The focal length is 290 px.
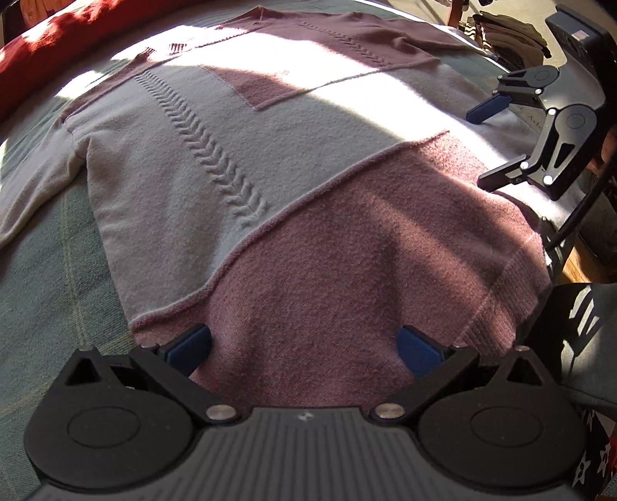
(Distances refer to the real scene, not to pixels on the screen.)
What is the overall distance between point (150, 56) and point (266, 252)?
361 mm

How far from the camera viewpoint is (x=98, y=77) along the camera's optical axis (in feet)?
0.954

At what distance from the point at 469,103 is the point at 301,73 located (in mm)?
197

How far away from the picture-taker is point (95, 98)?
0.800 feet

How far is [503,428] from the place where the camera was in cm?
4.4

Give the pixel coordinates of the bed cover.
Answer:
[49,269]

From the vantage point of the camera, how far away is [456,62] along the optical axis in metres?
0.323

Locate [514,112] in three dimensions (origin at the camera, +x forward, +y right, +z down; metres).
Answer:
(0.280, 0.290, -0.204)

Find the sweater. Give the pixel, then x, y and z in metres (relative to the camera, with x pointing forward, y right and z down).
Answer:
(293,161), at (0.190, -0.008, -0.067)

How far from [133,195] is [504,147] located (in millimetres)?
341

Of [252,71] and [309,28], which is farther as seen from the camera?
[309,28]

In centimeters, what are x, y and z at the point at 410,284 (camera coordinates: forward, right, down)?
(15.7, 6.1, 1.4)

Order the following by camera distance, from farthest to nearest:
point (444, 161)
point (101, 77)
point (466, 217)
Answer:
point (101, 77), point (444, 161), point (466, 217)

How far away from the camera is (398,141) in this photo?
8.05 inches

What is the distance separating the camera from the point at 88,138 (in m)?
0.181

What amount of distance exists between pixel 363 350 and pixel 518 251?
149 mm

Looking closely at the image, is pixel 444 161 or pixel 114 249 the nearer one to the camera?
pixel 114 249

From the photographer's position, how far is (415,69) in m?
0.273

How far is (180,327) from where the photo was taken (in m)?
0.141
